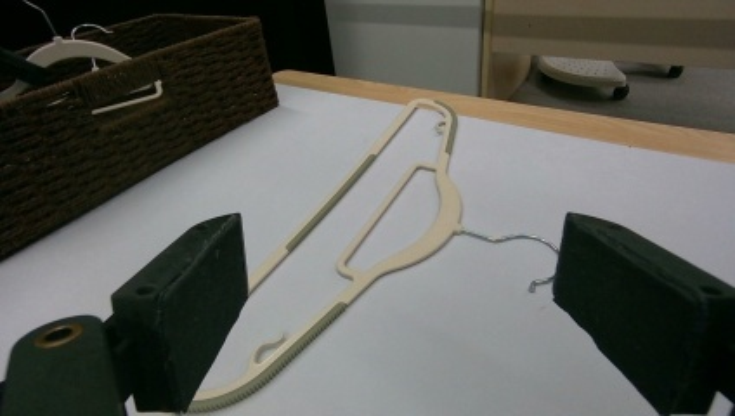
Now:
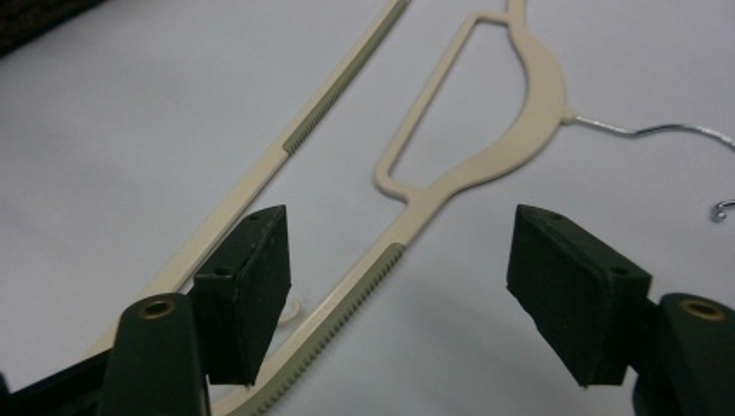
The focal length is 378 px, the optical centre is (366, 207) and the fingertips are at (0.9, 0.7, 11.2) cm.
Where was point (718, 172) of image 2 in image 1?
[543, 263]
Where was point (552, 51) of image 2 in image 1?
[460, 187]
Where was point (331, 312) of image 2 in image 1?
[296, 341]
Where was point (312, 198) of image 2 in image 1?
[299, 279]
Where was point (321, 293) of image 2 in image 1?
[295, 329]
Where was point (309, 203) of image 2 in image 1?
[296, 281]
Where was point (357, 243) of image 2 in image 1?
[320, 303]
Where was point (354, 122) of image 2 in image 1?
[330, 232]
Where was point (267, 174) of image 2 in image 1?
[273, 264]
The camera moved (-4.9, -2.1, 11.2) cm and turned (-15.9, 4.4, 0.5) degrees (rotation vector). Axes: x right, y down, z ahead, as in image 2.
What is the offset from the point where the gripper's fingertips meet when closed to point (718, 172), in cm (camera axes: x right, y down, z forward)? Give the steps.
In image 1: (543, 263)
Lens distortion: small
Without the rotation = (543, 263) rotated by (15.9, -4.4, -0.5) degrees = (508, 156)
Shift in x = 508 - 718 = -210 px
Pixels from centre = 508 - 366 = 142 px
Depth = (focal length * move right - pixels from centre * move ahead) / shift = (378 * (-4.9) - 142 * 11.2) / (-210) = (-1852.2 - 1590.4) / (-210) = -3442.6 / (-210) = 16.4 cm
Right of the camera = (x - centre x) * depth / focal length = (718 - 366) * 16.4 / 378 = 15.3 cm
Down from the camera = (y - centre y) * depth / focal length = (172 - 207) * 16.4 / 378 = -1.5 cm
Offset = (right, down, depth) - fingertips = (15.3, -1.5, 16.4) - (0.9, 0.7, 11.2) = (14.4, -2.2, 5.2) cm
Between the fingers? no
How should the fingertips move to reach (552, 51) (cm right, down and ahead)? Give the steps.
In image 1: (460, 187)
Lens distortion: small
Without the rotation = (460, 187) rotated by (15.9, -4.4, -0.5) degrees = (433, 78)
Shift in x = 433 - 552 = -119 px
Pixels from centre = 433 - 366 = 67 px
Depth = (focal length * move right - pixels from centre * move ahead) / shift = (378 * (-4.9) - 67 * 11.2) / (-119) = (-1852.2 - 750.4) / (-119) = -2602.6 / (-119) = 21.9 cm
Right of the camera = (x - centre x) * depth / focal length = (552 - 366) * 21.9 / 378 = 10.8 cm
Down from the camera = (y - centre y) * depth / focal length = (51 - 207) * 21.9 / 378 = -9.0 cm
Offset = (right, down, depth) - fingertips = (10.8, -9.0, 21.9) - (0.9, 0.7, 11.2) = (9.9, -9.7, 10.7) cm
Between the fingers? no
